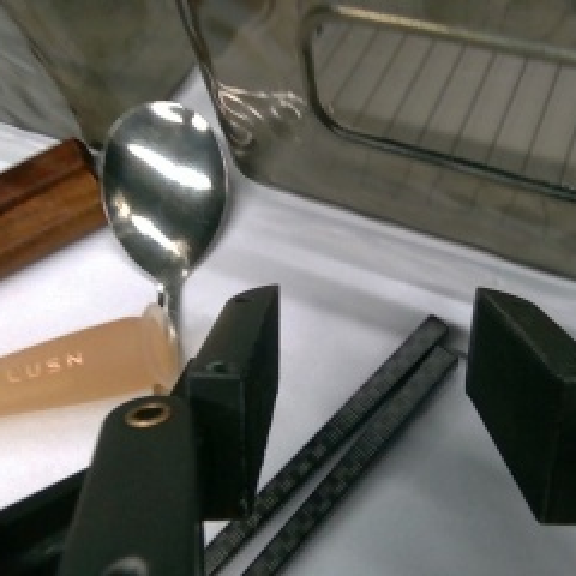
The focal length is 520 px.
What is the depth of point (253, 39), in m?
0.108
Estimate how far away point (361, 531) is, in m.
0.112
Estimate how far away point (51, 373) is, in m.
0.119
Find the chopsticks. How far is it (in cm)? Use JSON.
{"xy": [358, 450], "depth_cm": 11.5}
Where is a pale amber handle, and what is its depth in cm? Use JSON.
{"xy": [20, 385], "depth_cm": 12.0}
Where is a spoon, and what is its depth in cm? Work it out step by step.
Location: (164, 200)
Endpoints: (104, 210), (224, 210)
Size in the image = 224 - 104 = 120 px
True size ≈ 3.4 cm
Distance from the camera = focal length · true size / size in the image = 520 · 3.4 / 120 = 14.7 cm
